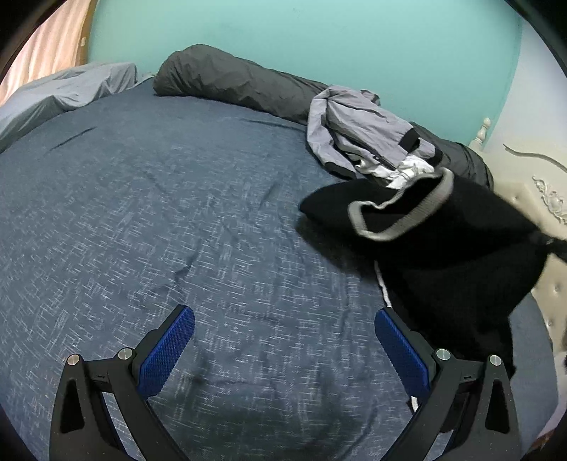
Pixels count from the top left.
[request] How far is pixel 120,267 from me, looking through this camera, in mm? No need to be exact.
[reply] 171
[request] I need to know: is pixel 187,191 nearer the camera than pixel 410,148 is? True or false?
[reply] True
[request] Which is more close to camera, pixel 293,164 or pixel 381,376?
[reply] pixel 381,376
